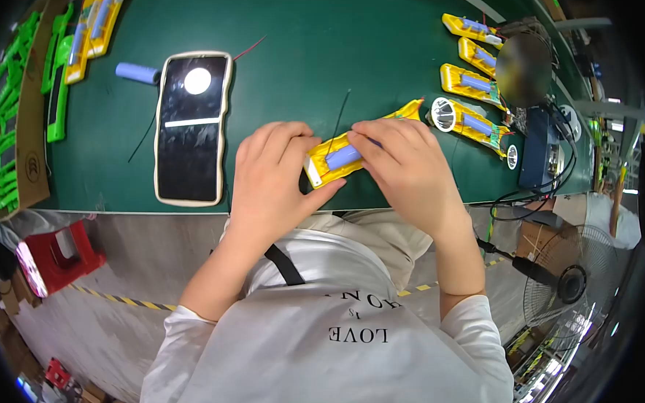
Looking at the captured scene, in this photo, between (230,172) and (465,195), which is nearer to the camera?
(230,172)

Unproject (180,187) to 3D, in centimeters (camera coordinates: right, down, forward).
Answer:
(-15.2, -1.4, 20.9)

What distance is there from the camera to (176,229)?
0.887m

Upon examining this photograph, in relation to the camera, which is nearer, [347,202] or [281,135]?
[281,135]

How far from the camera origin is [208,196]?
220mm

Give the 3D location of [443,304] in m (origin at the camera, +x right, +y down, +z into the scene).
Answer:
(0.205, 0.174, 0.314)

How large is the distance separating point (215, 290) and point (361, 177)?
22.7 centimetres

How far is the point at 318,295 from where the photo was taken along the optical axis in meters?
0.269

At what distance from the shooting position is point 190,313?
0.243 meters

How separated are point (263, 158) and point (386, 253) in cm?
34.2

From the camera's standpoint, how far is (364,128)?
0.208m

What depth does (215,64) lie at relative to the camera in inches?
7.24

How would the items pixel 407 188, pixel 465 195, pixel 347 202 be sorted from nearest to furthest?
pixel 407 188, pixel 347 202, pixel 465 195

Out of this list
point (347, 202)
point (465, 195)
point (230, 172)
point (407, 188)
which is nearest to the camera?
point (407, 188)

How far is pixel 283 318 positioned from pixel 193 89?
0.851 feet

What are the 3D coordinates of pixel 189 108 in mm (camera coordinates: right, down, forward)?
(-136, -95, 190)

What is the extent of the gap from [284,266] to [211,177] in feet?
0.593

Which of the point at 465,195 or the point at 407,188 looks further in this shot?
the point at 465,195

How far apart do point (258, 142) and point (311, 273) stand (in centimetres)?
21.9

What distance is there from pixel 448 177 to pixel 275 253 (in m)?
0.254

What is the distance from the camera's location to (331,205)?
0.866ft

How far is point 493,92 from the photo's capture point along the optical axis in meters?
0.261

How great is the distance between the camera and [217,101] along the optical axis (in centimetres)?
19.6
